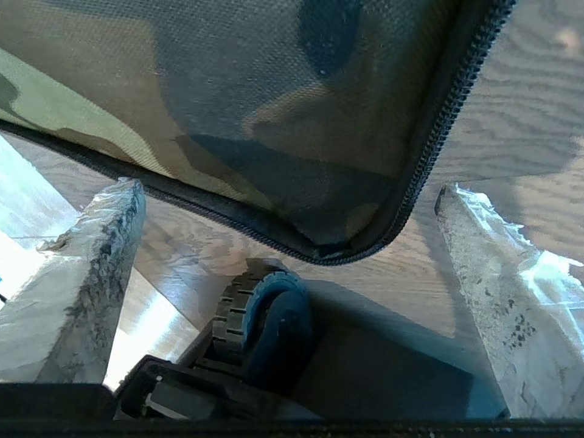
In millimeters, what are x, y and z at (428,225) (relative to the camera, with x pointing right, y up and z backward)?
(119, -7, -358)

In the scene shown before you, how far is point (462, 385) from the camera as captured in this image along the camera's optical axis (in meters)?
0.461

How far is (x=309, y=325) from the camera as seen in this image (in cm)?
54.3

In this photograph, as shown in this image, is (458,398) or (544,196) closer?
(544,196)

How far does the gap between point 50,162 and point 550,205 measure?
0.632m

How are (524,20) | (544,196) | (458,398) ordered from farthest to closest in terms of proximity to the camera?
(458,398)
(544,196)
(524,20)

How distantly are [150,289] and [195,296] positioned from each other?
0.437ft

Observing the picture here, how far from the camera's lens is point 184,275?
675 millimetres

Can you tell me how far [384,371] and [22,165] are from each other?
652 mm

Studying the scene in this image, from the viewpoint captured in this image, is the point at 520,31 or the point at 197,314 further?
the point at 197,314

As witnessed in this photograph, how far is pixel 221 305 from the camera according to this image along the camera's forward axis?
0.474m

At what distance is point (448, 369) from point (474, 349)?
0.127ft

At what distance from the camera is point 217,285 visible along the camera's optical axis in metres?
0.652

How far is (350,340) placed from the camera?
1.619 feet

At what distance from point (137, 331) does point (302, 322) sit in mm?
746

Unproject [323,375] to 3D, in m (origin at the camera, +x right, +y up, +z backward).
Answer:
(0.035, -0.181, -0.455)

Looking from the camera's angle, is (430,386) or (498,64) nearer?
(498,64)

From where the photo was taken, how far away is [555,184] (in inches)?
11.16

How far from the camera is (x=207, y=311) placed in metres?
0.757

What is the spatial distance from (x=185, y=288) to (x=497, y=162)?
57.4cm

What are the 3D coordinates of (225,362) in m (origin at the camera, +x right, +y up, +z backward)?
(-0.078, -0.168, -0.451)

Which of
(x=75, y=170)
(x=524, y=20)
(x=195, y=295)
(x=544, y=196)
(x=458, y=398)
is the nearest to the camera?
(x=524, y=20)

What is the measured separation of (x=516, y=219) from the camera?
31.6 centimetres
